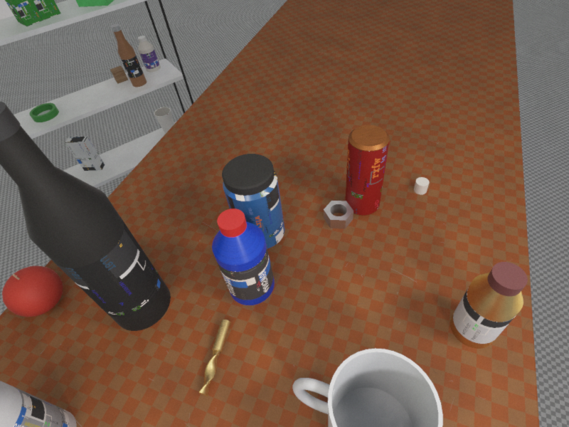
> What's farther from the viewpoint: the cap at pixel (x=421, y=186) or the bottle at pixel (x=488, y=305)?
Looking at the cap at pixel (x=421, y=186) and the bottle at pixel (x=488, y=305), the one further back is the cap.
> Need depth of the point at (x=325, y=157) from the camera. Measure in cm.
The camera sees the point at (x=325, y=157) at a depth of 65.4 centimeters.
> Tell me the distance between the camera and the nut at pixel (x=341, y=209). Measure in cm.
The range from the camera to the nut at pixel (x=341, y=209) is 55.8 centimeters.
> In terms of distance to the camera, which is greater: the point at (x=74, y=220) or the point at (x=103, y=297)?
When the point at (x=74, y=220) and the point at (x=103, y=297) are compared by camera distance, the farther is the point at (x=103, y=297).
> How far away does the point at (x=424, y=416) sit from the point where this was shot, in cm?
As far as I can tell, the point at (x=424, y=416) is 32.2 centimeters from the camera.
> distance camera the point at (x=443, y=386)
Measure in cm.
The estimated depth of the point at (x=443, y=386) from the camera is 39.1 centimeters.
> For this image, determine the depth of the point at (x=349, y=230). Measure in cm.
The point at (x=349, y=230) sits 54.0 centimeters from the camera.
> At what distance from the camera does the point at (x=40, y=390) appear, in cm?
Along the camera's viewing axis, the point at (x=40, y=390) is 42.8 centimeters out.
